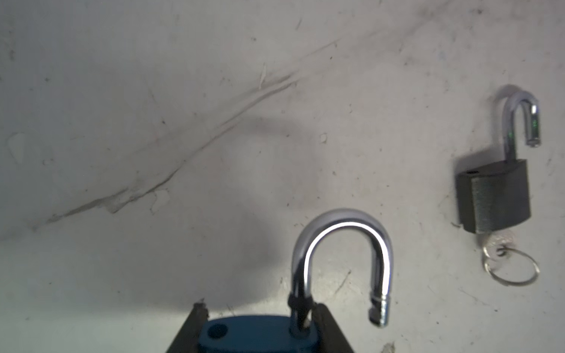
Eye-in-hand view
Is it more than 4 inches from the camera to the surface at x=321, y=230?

No.

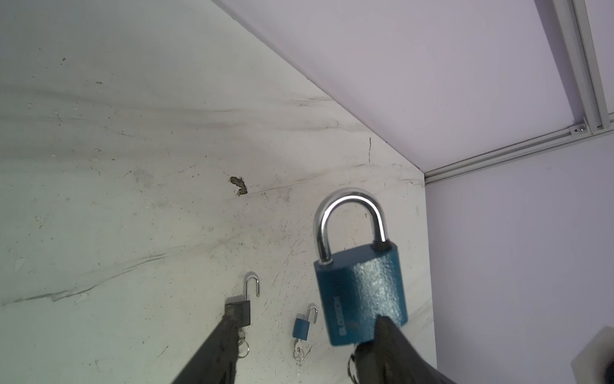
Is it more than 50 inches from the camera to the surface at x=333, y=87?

No.

